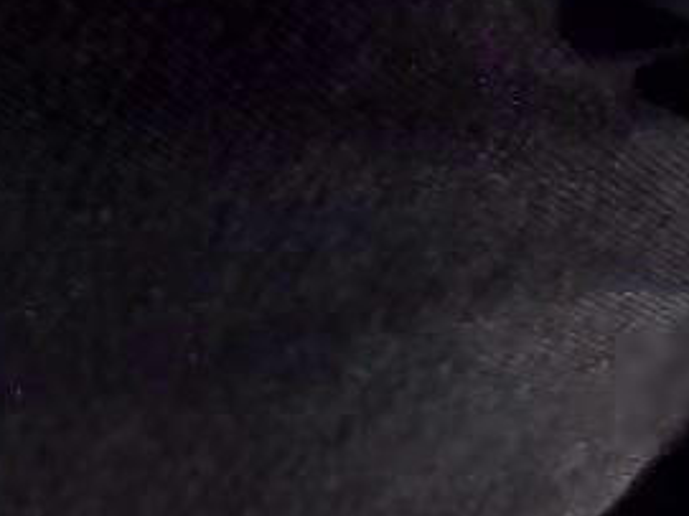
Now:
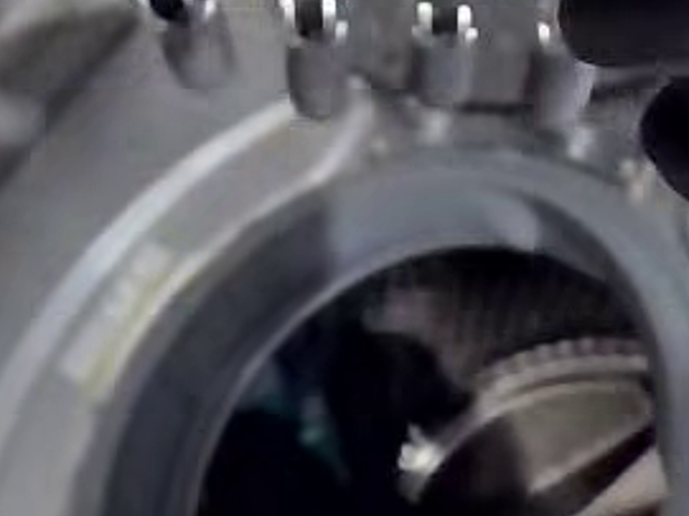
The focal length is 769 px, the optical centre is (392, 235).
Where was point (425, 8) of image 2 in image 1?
moved
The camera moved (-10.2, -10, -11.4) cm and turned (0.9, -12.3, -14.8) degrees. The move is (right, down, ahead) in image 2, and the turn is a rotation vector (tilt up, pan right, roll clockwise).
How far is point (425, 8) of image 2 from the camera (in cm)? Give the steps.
Match in image 1: it moved, so can't triangulate
Depth by eye ≈ 14.4 cm
